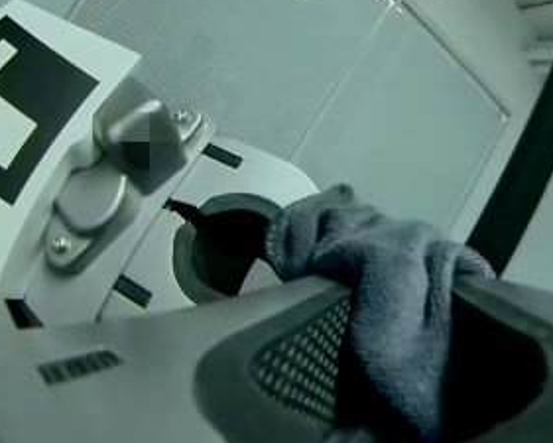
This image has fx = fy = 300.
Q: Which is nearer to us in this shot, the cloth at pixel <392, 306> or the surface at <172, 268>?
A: the cloth at pixel <392, 306>
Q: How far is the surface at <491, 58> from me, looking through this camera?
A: 1.23 meters
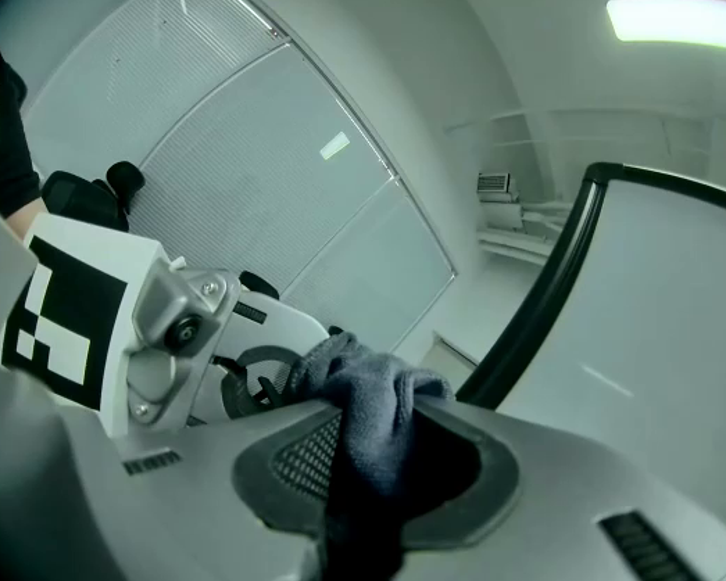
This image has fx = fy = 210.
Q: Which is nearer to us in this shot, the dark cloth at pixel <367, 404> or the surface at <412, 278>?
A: the dark cloth at pixel <367, 404>
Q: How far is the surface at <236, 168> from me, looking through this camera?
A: 0.96 meters
